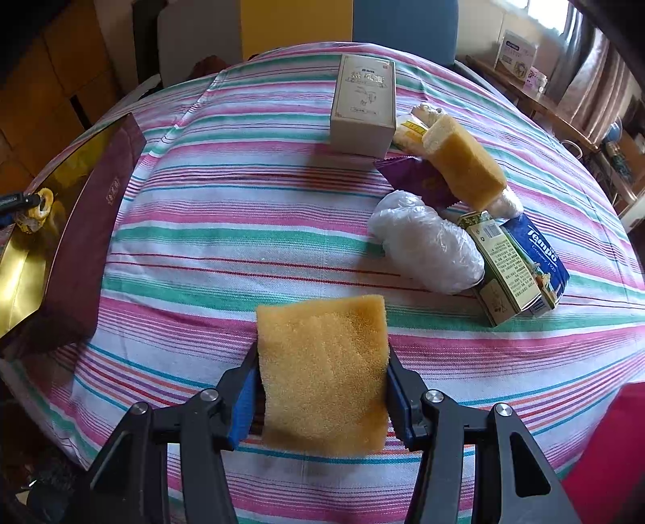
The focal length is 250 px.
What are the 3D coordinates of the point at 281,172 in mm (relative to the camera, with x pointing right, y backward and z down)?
(-32, -188, -90)

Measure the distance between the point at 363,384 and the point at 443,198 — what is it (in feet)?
0.447

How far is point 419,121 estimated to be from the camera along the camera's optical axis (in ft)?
0.651

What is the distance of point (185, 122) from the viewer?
250 mm

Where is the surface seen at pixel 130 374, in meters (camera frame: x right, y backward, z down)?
(-0.119, -0.112, 0.058)

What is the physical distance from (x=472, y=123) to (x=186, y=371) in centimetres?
42.7

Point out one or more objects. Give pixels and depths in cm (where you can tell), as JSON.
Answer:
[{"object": "flat yellow sponge", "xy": [323, 371], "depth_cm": 9.2}, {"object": "purple wrapper", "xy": [423, 181], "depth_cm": 15.6}, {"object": "striped tablecloth", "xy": [242, 226], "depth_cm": 16.2}, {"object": "beige box", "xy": [363, 101], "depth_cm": 15.7}, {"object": "green carton", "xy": [504, 270], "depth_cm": 11.6}, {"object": "Tempo tissue pack", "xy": [540, 258]}]

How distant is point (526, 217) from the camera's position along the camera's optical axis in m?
0.144

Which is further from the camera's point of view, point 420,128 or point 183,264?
point 420,128

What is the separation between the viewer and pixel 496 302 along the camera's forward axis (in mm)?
123

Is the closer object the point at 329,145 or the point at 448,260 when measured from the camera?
the point at 448,260

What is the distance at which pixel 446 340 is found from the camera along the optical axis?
0.421 ft

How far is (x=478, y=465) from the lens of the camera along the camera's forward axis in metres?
0.048

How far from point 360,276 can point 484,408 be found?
0.373 ft

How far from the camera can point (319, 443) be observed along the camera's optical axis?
3.32 inches

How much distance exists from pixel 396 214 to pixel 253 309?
3.75 inches

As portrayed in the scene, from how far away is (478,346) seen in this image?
126 mm

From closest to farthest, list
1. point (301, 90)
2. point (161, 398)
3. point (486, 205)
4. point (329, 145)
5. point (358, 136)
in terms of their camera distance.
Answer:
point (161, 398) < point (486, 205) < point (358, 136) < point (329, 145) < point (301, 90)
